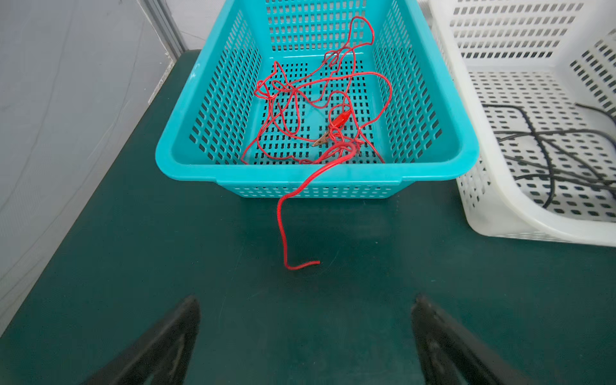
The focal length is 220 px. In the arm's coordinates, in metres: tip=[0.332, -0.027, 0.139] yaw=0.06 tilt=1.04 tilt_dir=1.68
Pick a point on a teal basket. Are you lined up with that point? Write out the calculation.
Teal basket: pixel (300, 175)
Going straight down, the gripper lands at: (313, 322)
Gap right in the picture ≈ -0.003 m
Gap up in the picture ≈ 0.085 m
Picture right, in the arm's axes = (cos(yaw), sin(yaw)) = (cos(0.06), sin(0.06)) = (0.998, 0.060)
Picture up, in the arm's axes = (-sin(yaw), cos(yaw)) = (-0.060, 0.998)
Move = gap right · picture right + gap up · picture up = -0.003 · (0.998, 0.060) + 0.085 · (-0.060, 0.998) = (-0.008, 0.085) m
Goal = tip + move = (0.332, -0.027) + (-0.008, 0.085) = (0.324, 0.058) m
Length of the move = √((-0.008)² + 0.085²) = 0.085 m
Lined up (within 0.02 m)? 0.085 ≥ 0.02, so no
